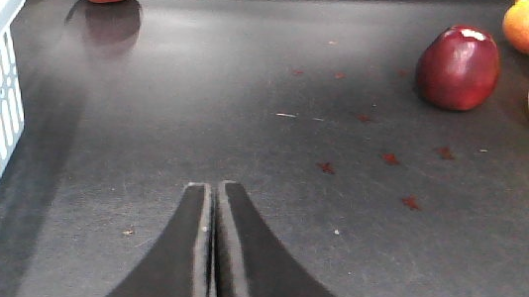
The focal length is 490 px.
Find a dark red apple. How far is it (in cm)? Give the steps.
Position in the image: (457, 73)
Edge pixels: (445, 108), (472, 27)
Apparent size = √((472 - 445)² + (108 - 27)²) = 85 px
Actual size ≈ 8.7 cm
Distance = focal length × actual size / apparent size = 490 × 8.7 / 85 = 50.2 cm
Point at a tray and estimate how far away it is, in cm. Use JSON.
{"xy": [246, 67], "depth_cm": 58.4}
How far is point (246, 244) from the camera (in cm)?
8.7
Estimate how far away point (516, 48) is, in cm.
61.9
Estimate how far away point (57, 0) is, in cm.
70.6
